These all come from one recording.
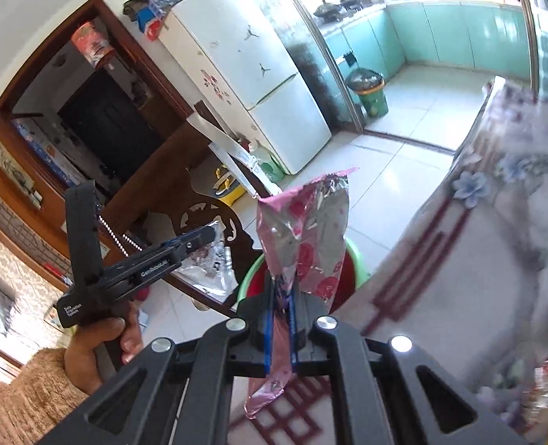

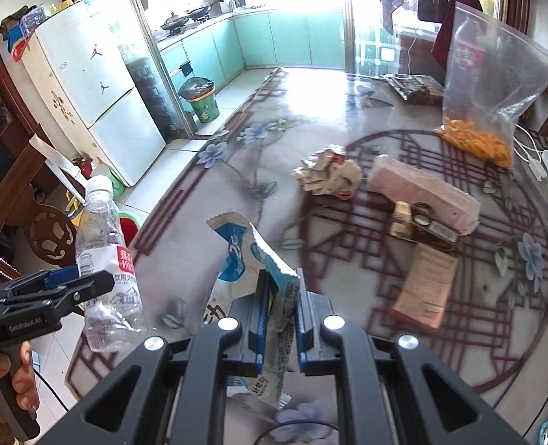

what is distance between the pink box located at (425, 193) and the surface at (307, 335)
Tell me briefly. I'd say 0.24 m.
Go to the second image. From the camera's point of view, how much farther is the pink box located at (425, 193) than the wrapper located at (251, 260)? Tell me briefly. Roughly 0.11 m.
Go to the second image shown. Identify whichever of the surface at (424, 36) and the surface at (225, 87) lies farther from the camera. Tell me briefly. The surface at (225, 87) sits farther back.
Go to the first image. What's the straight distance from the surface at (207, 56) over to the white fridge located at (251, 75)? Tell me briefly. My estimate is 0.30 m.
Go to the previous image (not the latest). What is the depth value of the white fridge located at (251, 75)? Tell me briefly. It's roughly 1.27 m from the lens.
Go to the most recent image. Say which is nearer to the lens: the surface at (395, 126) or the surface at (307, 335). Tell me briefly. It looks like the surface at (307, 335) is nearer.
